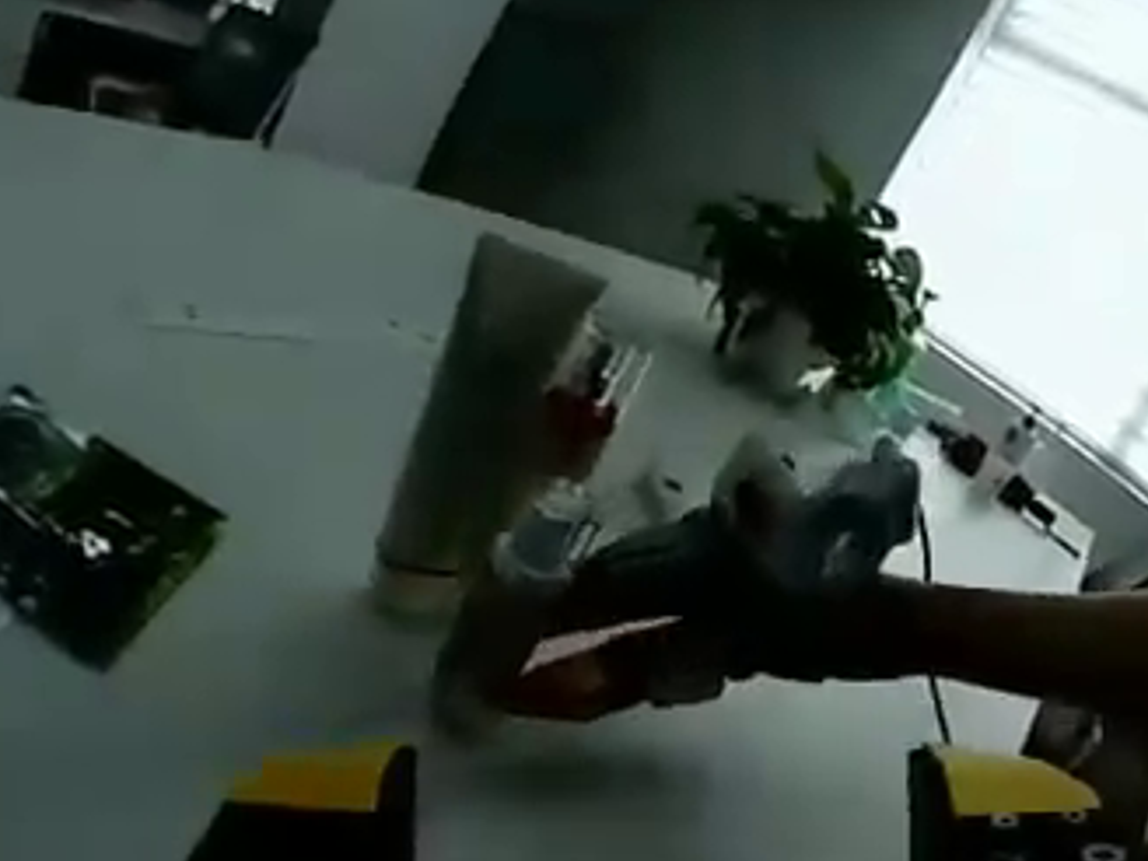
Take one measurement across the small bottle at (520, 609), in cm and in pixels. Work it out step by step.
True size: about 3.3 cm
Edge pixels: (471, 585), (549, 624)
Size in pixels = sqrt((549 - 471)^2 + (624 - 585)^2) = 87 px
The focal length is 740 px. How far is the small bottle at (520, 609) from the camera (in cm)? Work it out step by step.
Distance from the camera = focal length * true size / size in pixels = 740 * 3.3 / 87 = 28.1 cm
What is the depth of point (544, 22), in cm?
340.5
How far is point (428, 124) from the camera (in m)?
2.869
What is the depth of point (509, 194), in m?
3.502
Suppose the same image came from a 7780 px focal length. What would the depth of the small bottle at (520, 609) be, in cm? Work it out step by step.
Distance from the camera = focal length * true size / size in pixels = 7780 * 3.3 / 87 = 295.1 cm
